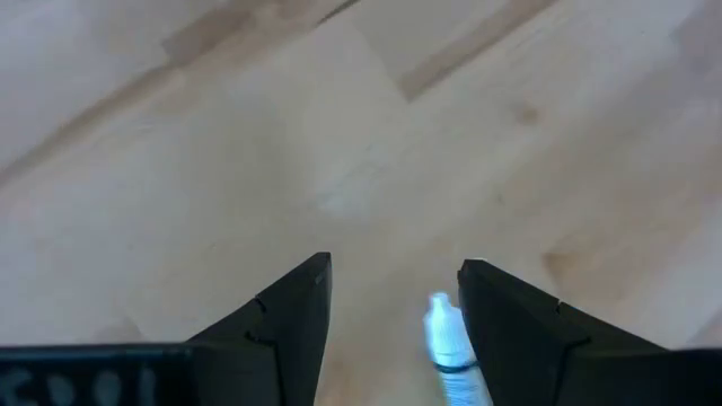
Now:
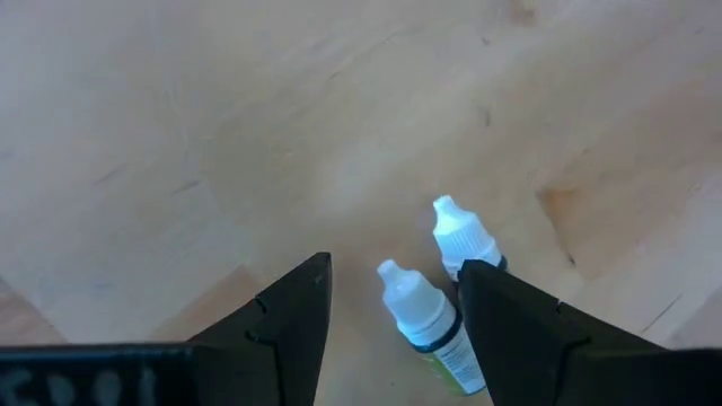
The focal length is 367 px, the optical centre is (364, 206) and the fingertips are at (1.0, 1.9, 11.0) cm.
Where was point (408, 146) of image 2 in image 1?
[436, 224]
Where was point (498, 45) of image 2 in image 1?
[508, 142]
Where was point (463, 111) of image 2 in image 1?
[479, 195]
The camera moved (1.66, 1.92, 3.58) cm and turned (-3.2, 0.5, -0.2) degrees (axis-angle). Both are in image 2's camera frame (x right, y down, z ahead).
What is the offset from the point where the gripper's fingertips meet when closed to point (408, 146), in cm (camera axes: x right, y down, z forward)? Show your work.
In image 1: (436, 224)
Lens distortion: small
With the camera's turn undone = (436, 224) rotated by (3.2, -0.5, 0.2) degrees = (433, 204)
Disparity in y = 204 - 146 = 58 px
Pixels from centre = 204 - 206 = -2 px
Depth = (focal length * move down - pixels from centre * move ahead) / disparity = (367 * 1.92 - (-2) * 3.58) / 58 = (704.64 - (-7.16)) / 58 = 711.8 / 58 = 12.3 cm
Right of the camera = (x - centre x) * depth / focal length = (408 - 364) * 12.3 / 367 = 1.5 cm
Down from the camera = (y - centre y) * depth / focal length = (146 - 206) * 12.3 / 367 = -2.0 cm
Offset = (right, down, depth) - fingertips = (1.5, -2.0, 12.3) - (1.0, 1.9, 11.0) = (0.5, -3.9, 1.3) cm
Between the fingers? no
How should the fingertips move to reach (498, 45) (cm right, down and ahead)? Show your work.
In image 1: (508, 142)
Lens distortion: small
With the camera's turn undone = (508, 142) rotated by (3.2, -0.5, 0.2) degrees = (506, 121)
Disparity in y = 121 - 45 = 76 px
Pixels from centre = 121 - 206 = -85 px
Depth = (focal length * move down - pixels from centre * move ahead) / disparity = (367 * 1.92 - (-85) * 3.58) / 76 = (704.64 - (-304.3)) / 76 = 1008.94 / 76 = 13.3 cm
Right of the camera = (x - centre x) * depth / focal length = (498 - 364) * 13.3 / 367 = 4.9 cm
Down from the camera = (y - centre y) * depth / focal length = (45 - 206) * 13.3 / 367 = -5.8 cm
Offset = (right, down, depth) - fingertips = (4.9, -5.8, 13.3) - (1.0, 1.9, 11.0) = (3.9, -7.7, 2.3) cm
Between the fingers? no
